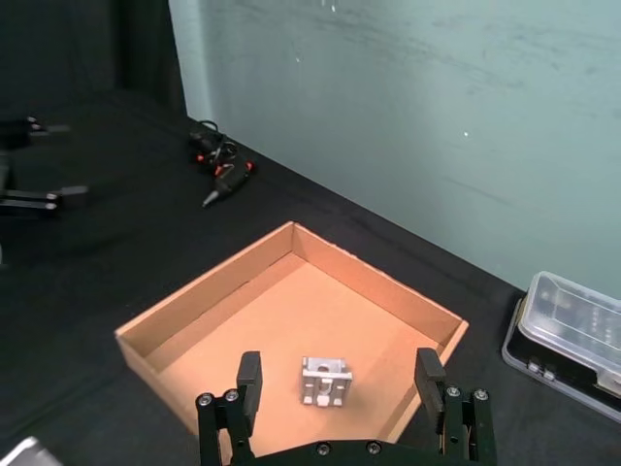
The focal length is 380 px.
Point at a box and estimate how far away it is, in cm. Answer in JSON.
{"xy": [292, 296], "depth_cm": 37.8}
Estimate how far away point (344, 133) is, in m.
0.824
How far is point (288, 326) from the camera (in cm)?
34.9
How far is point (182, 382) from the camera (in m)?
0.297
